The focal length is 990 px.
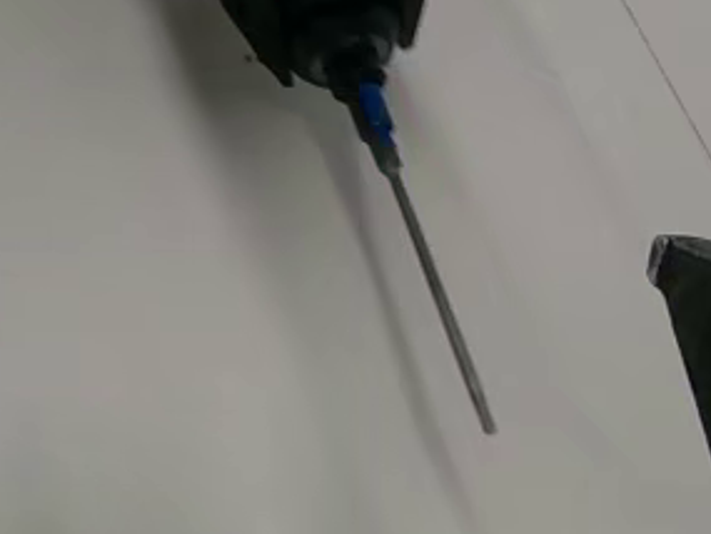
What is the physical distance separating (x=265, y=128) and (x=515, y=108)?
9.4 cm

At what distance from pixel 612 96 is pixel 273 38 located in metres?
0.15

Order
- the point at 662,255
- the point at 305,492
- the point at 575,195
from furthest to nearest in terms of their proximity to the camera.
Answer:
the point at 575,195 > the point at 305,492 > the point at 662,255

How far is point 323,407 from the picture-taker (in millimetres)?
274

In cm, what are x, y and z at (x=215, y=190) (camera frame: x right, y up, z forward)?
(-4.1, 2.2, 28.6)

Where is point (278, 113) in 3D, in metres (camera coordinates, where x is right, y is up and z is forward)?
(-0.024, 0.048, 0.304)

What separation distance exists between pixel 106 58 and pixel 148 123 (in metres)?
0.03

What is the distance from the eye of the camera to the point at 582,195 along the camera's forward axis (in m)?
0.34

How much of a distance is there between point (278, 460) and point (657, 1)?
0.25 m

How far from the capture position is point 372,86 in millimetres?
265

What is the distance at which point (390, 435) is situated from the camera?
0.28m

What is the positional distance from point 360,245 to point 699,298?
202 mm

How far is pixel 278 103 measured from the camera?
305mm

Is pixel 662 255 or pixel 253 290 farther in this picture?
pixel 253 290

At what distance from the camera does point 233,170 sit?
0.954 ft

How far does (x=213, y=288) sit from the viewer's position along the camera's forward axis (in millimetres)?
274

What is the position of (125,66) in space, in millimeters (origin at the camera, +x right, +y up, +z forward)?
(-69, 61, 289)

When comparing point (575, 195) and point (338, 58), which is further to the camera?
point (575, 195)

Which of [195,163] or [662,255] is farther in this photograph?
[195,163]

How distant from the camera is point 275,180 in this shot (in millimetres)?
295

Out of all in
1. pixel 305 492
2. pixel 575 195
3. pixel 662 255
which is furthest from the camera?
pixel 575 195

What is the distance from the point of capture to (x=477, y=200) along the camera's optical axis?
32.1cm

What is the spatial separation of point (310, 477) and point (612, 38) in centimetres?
21.2
